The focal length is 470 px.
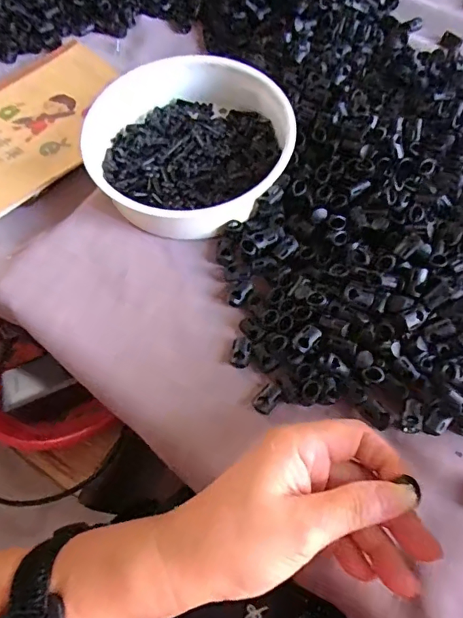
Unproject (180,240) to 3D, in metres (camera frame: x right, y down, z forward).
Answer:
(-0.040, -0.054, 0.369)

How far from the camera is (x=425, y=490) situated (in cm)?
28.9

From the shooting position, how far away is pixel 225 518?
218mm

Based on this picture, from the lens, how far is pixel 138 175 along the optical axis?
378 millimetres

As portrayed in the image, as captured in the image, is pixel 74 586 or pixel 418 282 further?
pixel 418 282

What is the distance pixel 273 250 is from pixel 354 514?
0.191 metres

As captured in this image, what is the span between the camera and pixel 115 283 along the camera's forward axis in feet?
1.157

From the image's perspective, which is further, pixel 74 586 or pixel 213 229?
pixel 213 229

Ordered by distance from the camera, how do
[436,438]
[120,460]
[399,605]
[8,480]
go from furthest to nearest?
1. [8,480]
2. [120,460]
3. [436,438]
4. [399,605]

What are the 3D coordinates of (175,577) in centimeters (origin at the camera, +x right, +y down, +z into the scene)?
(-2.5, 12.1, 21.3)

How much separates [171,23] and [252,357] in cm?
39.6

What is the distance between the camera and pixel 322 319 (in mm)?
317

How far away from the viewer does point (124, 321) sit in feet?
1.113

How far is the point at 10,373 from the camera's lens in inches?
20.94

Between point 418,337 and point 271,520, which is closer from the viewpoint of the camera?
point 271,520

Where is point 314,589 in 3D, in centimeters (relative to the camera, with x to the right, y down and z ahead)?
(4.9, 16.6, 27.8)

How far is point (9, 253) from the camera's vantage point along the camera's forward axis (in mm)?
386

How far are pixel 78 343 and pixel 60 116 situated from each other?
0.790 ft

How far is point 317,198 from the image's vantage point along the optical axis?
0.352 metres

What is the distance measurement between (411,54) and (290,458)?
37.2cm

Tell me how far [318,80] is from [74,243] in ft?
0.800

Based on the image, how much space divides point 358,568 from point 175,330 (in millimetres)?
185

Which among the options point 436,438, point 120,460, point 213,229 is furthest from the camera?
point 120,460
